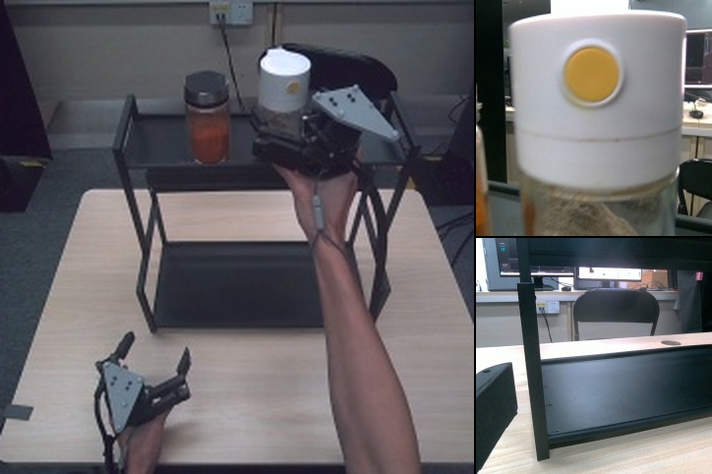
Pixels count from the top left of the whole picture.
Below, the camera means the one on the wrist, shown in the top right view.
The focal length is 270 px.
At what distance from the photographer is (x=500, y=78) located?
1484 mm

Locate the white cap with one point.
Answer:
[596, 95]

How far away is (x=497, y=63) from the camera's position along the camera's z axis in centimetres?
146.2

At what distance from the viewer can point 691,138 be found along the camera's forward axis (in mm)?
1398

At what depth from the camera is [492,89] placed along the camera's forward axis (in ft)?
4.857

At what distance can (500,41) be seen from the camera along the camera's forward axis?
4.732 feet

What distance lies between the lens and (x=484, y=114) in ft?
4.481

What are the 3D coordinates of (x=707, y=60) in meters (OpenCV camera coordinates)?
(0.654, -0.333, 1.626)

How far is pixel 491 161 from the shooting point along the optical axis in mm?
1423

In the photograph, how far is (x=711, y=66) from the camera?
5.338 feet
